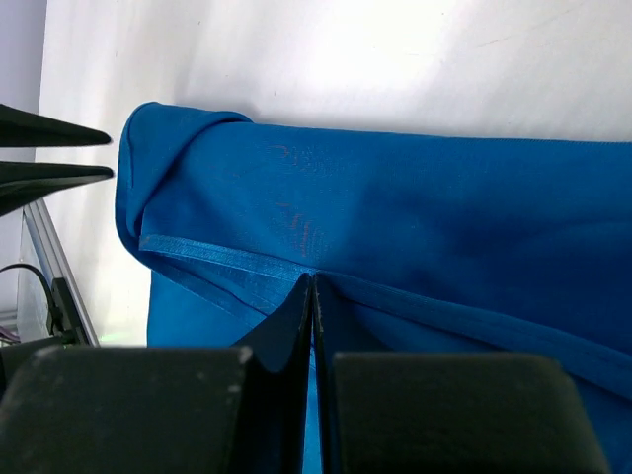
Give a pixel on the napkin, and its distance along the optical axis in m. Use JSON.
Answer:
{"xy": [415, 218], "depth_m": 0.116}

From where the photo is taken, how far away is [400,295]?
0.118 m

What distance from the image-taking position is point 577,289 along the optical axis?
8.9 cm

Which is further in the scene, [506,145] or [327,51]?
[327,51]

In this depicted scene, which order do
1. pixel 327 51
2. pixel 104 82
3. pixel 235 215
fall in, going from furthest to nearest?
pixel 104 82
pixel 235 215
pixel 327 51

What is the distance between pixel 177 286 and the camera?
218mm

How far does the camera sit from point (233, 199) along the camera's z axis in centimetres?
17.3

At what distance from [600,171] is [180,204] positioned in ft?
0.571

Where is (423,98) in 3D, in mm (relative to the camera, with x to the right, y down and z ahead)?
(33, -43, 120)

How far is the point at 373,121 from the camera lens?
0.436 ft

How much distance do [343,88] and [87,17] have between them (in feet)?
1.041

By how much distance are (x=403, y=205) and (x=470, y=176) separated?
2.2 centimetres

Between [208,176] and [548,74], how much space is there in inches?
5.47

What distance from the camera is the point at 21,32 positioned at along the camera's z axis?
452 millimetres

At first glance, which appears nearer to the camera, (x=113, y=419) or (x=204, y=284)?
(x=113, y=419)

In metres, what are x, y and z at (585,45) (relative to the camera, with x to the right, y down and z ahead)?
(0.063, -0.045, 0.090)

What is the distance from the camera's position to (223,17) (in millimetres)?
192

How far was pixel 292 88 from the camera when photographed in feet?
0.525
